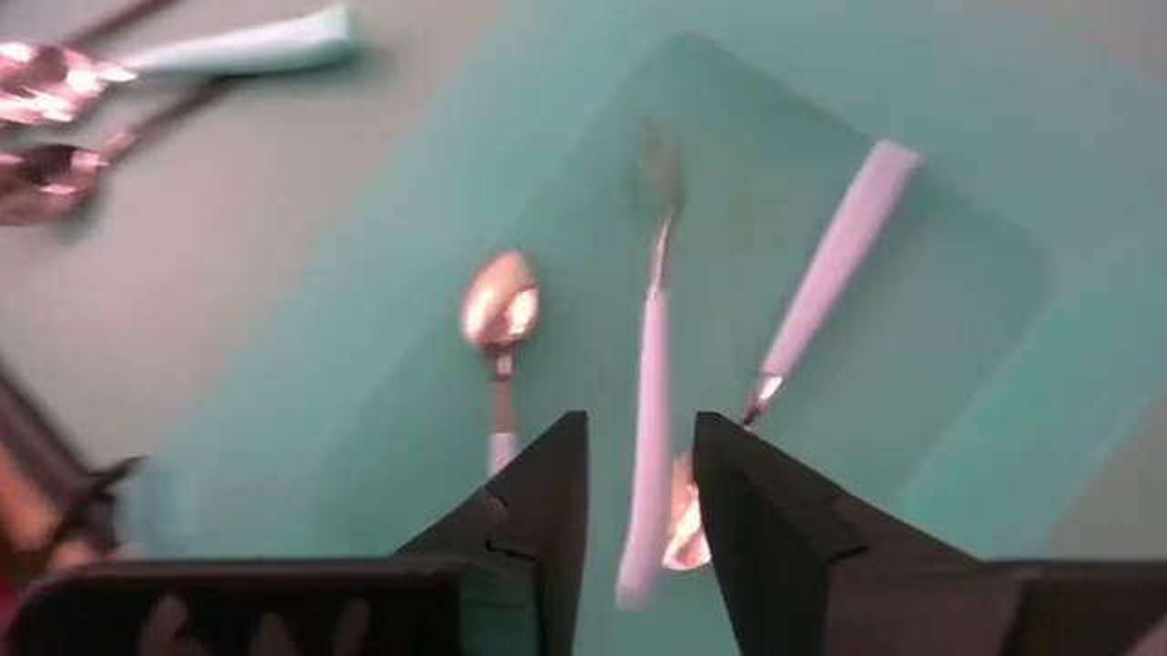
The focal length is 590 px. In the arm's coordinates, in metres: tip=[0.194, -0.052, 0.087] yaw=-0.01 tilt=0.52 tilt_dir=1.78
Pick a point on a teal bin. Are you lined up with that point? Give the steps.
Teal bin: at (978, 381)
Spot straight below the gripper: (655, 433)
Offset right in the image ≈ 0.107 m
Offset up in the image ≈ 0.016 m
Image right, in the arm's axes = (cos(yaw), sin(yaw)) = (cos(-0.01), sin(-0.01)) = (1.000, -0.010)
Image up, in the arm's axes = (-sin(yaw), cos(yaw)) = (0.010, 1.000)
Move = offset right × image right + offset up × image up = 0.107 × (1.000, -0.010) + 0.016 × (0.010, 1.000) = (0.107, 0.015) m
New position = tip + move = (0.194, -0.052) + (0.107, 0.015) = (0.301, -0.037) m
Length of the move = √(0.107² + 0.015²) = 0.108 m
Lined up (within 0.02 m)? 0.108 ≥ 0.02, so no
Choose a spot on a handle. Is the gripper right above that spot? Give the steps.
Handle: at (646, 536)
Spot straight below the gripper: (655, 433)
Offset right in the image ≈ -0.005 m
Offset up in the image ≈ -0.035 m
Image right, in the arm's axes = (cos(yaw), sin(yaw)) = (cos(-0.01), sin(-0.01)) = (1.000, -0.010)
Image up, in the arm's axes = (-sin(yaw), cos(yaw)) = (0.010, 1.000)
Move = offset right × image right + offset up × image up = -0.005 × (1.000, -0.010) + (-0.035) × (0.010, 1.000) = (-0.005, -0.035) m
New position = tip + move = (0.194, -0.052) + (-0.005, -0.035) = (0.189, -0.087) m
Length of the move = √((-0.005)² + (-0.035)²) = 0.035 m
Lined up (within 0.02 m)? 0.035 ≥ 0.02, so no
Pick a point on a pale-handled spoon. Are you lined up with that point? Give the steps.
Pale-handled spoon: at (877, 188)
Spot straight below the gripper: (655, 433)
Offset right in the image ≈ 0.079 m
Offset up in the image ≈ 0.084 m
Image right, in the arm's axes = (cos(yaw), sin(yaw)) = (cos(-0.01), sin(-0.01)) = (1.000, -0.010)
Image up, in the arm's axes = (-sin(yaw), cos(yaw)) = (0.010, 1.000)
Move = offset right × image right + offset up × image up = 0.079 × (1.000, -0.010) + 0.084 × (0.010, 1.000) = (0.080, 0.083) m
New position = tip + move = (0.194, -0.052) + (0.080, 0.083) = (0.274, 0.031) m
Length of the move = √(0.080² + 0.083²) = 0.115 m
Lined up (within 0.02 m)? 0.115 ≥ 0.02, so no
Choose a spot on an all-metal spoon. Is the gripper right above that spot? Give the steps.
All-metal spoon: at (50, 174)
Spot straight below the gripper: (655, 433)
Offset right in the image ≈ -0.265 m
Offset up in the image ≈ 0.114 m
Image right, in the arm's axes = (cos(yaw), sin(yaw)) = (cos(-0.01), sin(-0.01)) = (1.000, -0.010)
Image up, in the arm's axes = (-sin(yaw), cos(yaw)) = (0.010, 1.000)
Move = offset right × image right + offset up × image up = -0.265 × (1.000, -0.010) + 0.114 × (0.010, 1.000) = (-0.264, 0.117) m
New position = tip + move = (0.194, -0.052) + (-0.264, 0.117) = (-0.070, 0.065) m
Length of the move = √((-0.264)² + 0.117²) = 0.289 m
Lined up (within 0.02 m)? 0.289 ≥ 0.02, so no
